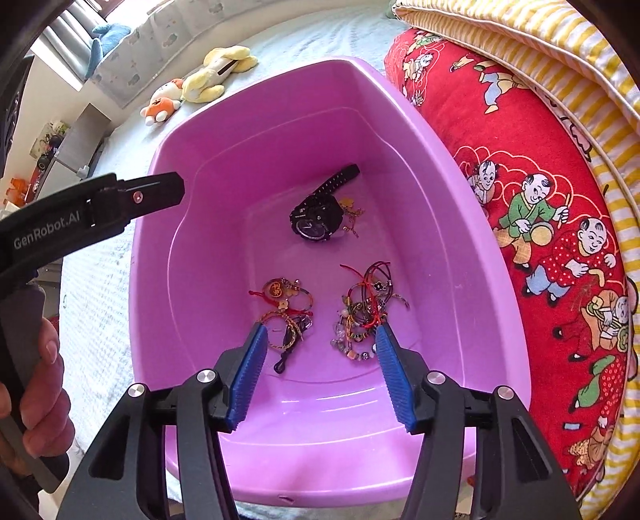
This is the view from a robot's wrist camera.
Estimate the distance from the camera to pixel [225, 76].
A: 52.5 centimeters
B: 115.4 centimeters
C: 10.9 centimeters
D: 23.9 centimeters
A: 52.5 centimeters
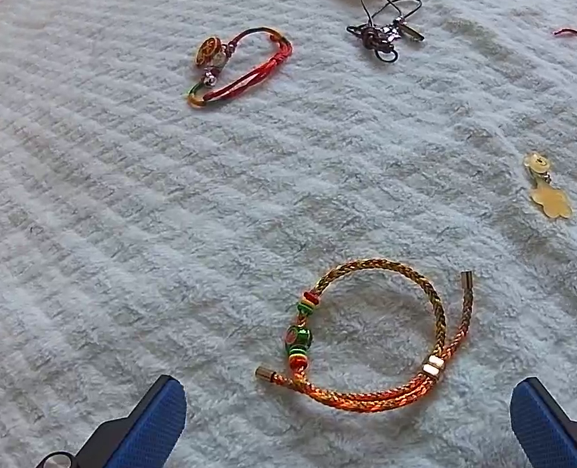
Estimate the distance from the camera to pixel [254, 148].
A: 38.3 centimeters
B: 77.9 centimeters
C: 18.8 centimeters
C: 18.8 centimeters
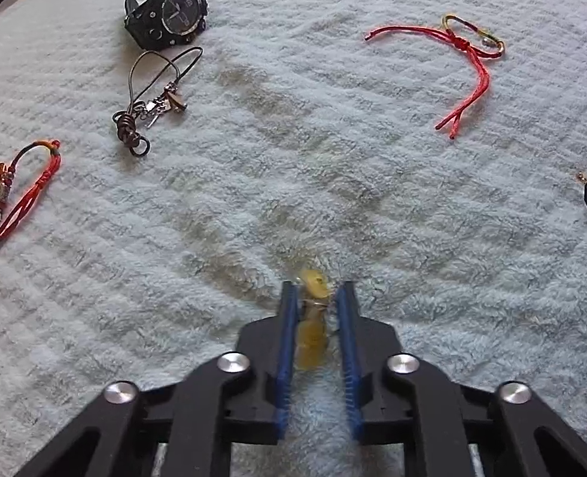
Estimate the distance from the camera to the yellow bear-and-flower charm at [312, 328].
A: 18.9 centimeters
B: 11.8 centimeters
B: 11.8 centimeters
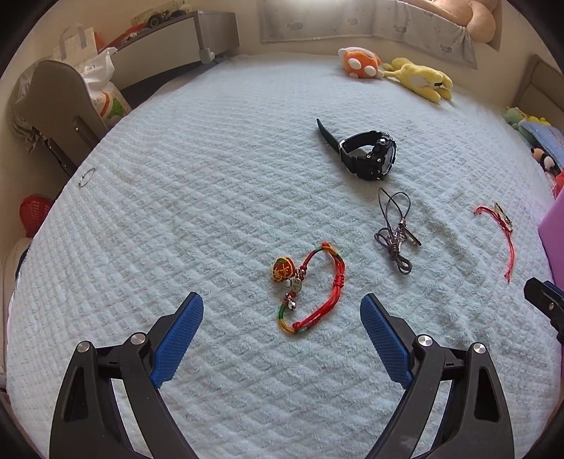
Estimate the distance from the camera to the black wristwatch at [370, 153].
A: 3.3 centimeters
B: 6.1 centimeters
C: 21.5 centimeters
D: 11.5 centimeters
C: 21.5 centimeters
